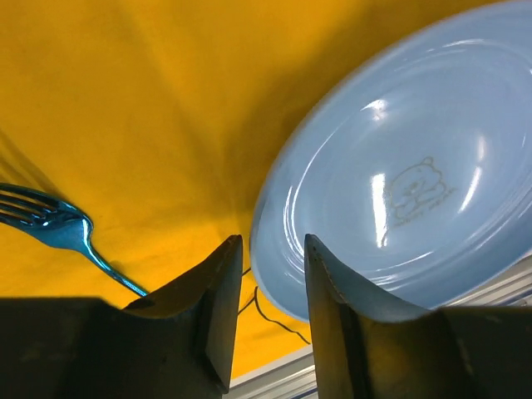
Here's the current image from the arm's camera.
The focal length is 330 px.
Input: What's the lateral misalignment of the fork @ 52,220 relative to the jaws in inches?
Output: 3.6 inches left
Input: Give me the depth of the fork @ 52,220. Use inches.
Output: About 5.3 inches
